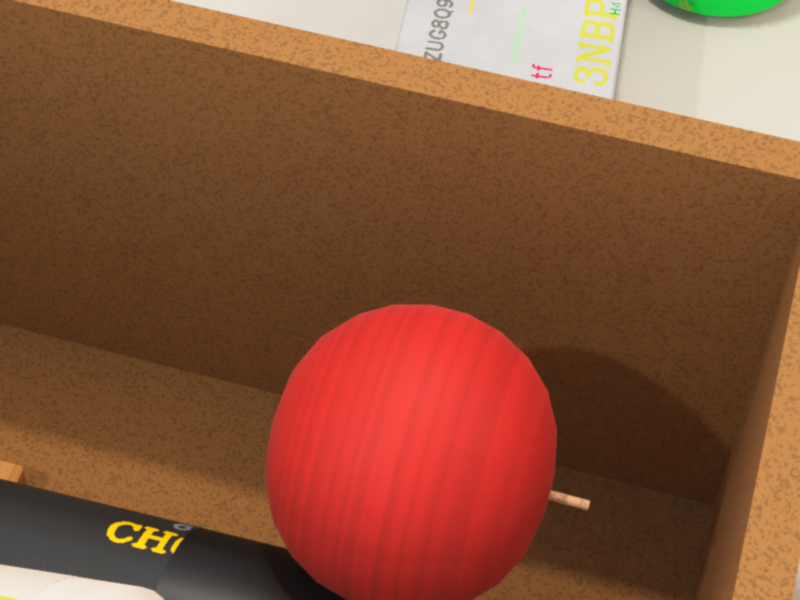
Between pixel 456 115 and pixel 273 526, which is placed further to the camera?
pixel 273 526

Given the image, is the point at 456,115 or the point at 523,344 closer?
the point at 456,115

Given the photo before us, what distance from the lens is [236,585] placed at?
461mm

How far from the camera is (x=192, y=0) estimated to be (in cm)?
74.5

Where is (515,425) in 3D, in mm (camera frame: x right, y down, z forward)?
(27, 30, 444)

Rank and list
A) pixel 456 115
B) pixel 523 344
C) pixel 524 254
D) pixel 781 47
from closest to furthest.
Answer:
pixel 456 115
pixel 524 254
pixel 523 344
pixel 781 47

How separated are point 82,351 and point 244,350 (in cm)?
6.3

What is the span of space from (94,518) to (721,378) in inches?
7.59

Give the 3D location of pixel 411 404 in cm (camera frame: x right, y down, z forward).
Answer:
(0.3, 2.4, 43.6)

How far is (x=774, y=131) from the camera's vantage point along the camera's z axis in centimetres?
71.1

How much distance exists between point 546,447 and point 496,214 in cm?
9.2

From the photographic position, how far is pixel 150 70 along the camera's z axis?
516mm

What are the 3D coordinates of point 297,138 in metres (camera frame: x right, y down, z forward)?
(-0.029, -0.045, 0.521)

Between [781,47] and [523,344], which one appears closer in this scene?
[523,344]

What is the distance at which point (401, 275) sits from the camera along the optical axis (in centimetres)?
55.9

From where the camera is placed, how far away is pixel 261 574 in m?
0.464

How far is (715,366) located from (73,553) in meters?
0.199

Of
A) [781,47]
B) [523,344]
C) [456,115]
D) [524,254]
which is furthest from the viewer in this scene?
[781,47]

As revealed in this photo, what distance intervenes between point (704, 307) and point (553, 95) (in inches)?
3.22

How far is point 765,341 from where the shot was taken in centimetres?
53.5

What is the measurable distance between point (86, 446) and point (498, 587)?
0.145 m

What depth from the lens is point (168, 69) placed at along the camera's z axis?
0.513 metres

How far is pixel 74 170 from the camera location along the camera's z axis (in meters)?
0.563
